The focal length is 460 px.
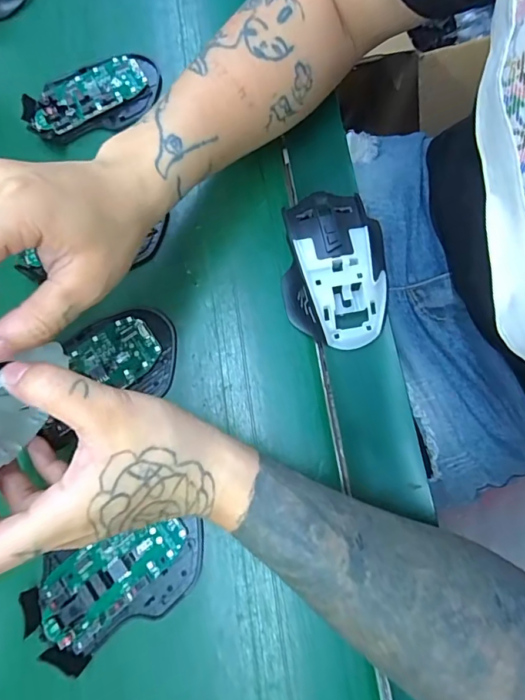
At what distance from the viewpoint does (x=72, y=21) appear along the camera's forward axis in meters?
0.403

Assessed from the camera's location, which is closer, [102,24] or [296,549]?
[296,549]

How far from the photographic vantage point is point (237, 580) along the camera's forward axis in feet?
0.990

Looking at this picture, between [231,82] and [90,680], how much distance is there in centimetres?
37.8

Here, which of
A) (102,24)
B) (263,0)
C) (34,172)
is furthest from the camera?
(102,24)

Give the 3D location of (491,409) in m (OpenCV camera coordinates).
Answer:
(0.223, 0.057, 0.449)

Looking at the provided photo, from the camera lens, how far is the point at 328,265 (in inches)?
12.12

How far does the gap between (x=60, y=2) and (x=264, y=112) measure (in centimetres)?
27.6

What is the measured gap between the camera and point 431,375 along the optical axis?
0.455 metres

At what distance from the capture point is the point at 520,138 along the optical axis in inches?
10.37

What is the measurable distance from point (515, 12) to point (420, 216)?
0.816 ft

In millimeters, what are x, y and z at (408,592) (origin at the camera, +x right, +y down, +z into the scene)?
(71, 116, 232)

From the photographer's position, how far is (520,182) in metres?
0.280

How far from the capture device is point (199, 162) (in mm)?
273

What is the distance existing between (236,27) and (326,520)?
306 millimetres

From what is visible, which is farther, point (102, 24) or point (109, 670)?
point (102, 24)

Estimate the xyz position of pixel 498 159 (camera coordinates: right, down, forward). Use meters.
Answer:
(0.153, -0.124, 0.285)

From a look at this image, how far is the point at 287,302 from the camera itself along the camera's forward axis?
331 mm

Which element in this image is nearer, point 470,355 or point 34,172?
point 34,172

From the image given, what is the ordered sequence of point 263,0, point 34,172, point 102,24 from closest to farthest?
point 34,172 → point 263,0 → point 102,24

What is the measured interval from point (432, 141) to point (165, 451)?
47.9 cm

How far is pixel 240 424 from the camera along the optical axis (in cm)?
32.1
